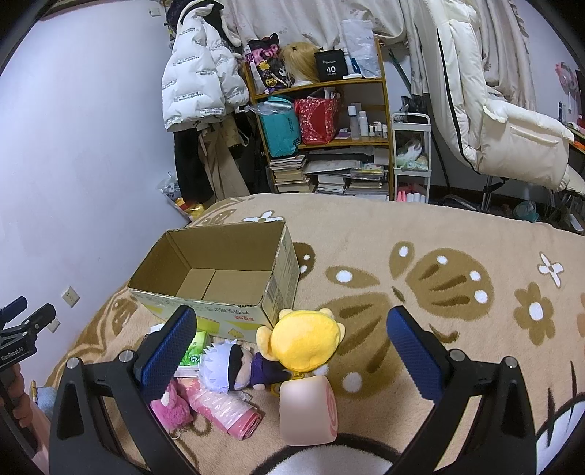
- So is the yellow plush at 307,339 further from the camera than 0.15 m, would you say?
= yep
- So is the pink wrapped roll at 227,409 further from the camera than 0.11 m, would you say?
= yep
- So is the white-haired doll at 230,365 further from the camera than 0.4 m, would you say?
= nope
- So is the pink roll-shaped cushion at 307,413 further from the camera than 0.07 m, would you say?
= yep
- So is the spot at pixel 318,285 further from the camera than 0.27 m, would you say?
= yep
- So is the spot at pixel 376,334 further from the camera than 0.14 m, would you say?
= yep
